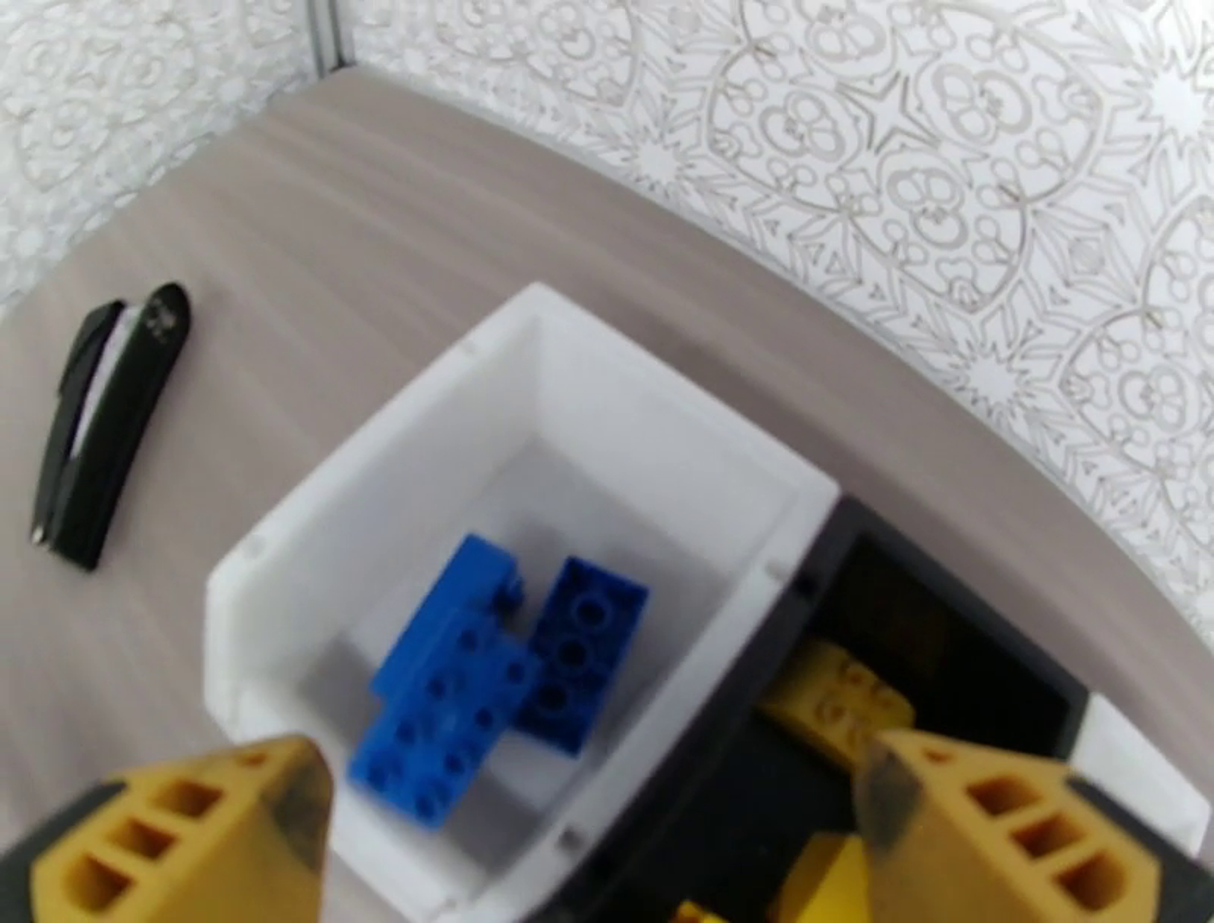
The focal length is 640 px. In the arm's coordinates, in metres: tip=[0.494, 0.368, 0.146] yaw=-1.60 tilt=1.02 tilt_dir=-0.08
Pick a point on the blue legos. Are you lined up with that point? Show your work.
Blue legos: at (501, 667)
Where the gripper would land if lowered vertically: (594, 790)
Error right in the image ≈ -0.026 m
Error up in the image ≈ 0.041 m
Image right, in the arm's axes = (cos(yaw), sin(yaw)) = (cos(-1.60), sin(-1.60)) = (-0.029, -1.000)
Image up, in the arm's axes = (-sin(yaw), cos(yaw)) = (1.000, -0.029)
Move = error right × image right + error up × image up = -0.026 × (-0.029, -1.000) + 0.041 × (1.000, -0.029) = (0.042, 0.025) m
New position = tip + move = (0.494, 0.368) + (0.042, 0.025) = (0.536, 0.393) m
Distance to move = √(0.042² + 0.025²) = 0.049 m
Lined up (within 0.02 m)? 0.049 ≥ 0.02, so no
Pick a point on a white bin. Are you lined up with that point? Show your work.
White bin: at (372, 441)
Where the gripper would land if lowered vertically: (594, 790)
Error right in the image ≈ -0.065 m
Error up in the image ≈ 0.093 m
Image right, in the arm's axes = (cos(yaw), sin(yaw)) = (cos(-1.60), sin(-1.60)) = (-0.029, -1.000)
Image up, in the arm's axes = (-sin(yaw), cos(yaw)) = (1.000, -0.029)
Move = error right × image right + error up × image up = -0.065 × (-0.029, -1.000) + 0.093 × (1.000, -0.029) = (0.095, 0.062) m
New position = tip + move = (0.494, 0.368) + (0.095, 0.062) = (0.589, 0.430) m
Distance to move = √(0.095² + 0.062²) = 0.113 m
Lined up (within 0.02 m)? 0.113 ≥ 0.02, so no
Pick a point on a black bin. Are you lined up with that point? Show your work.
Black bin: at (964, 600)
Where the gripper would land if lowered vertically: (594, 790)
Error right in the image ≈ 0.113 m
Error up in the image ≈ 0.046 m
Image right, in the arm's axes = (cos(yaw), sin(yaw)) = (cos(-1.60), sin(-1.60)) = (-0.029, -1.000)
Image up, in the arm's axes = (-sin(yaw), cos(yaw)) = (1.000, -0.029)
Move = error right × image right + error up × image up = 0.113 × (-0.029, -1.000) + 0.046 × (1.000, -0.029) = (0.043, -0.114) m
New position = tip + move = (0.494, 0.368) + (0.043, -0.114) = (0.537, 0.254) m
Distance to move = √(0.043² + (-0.114)²) = 0.122 m
Lined up (within 0.02 m)? 0.122 ≥ 0.02, so no
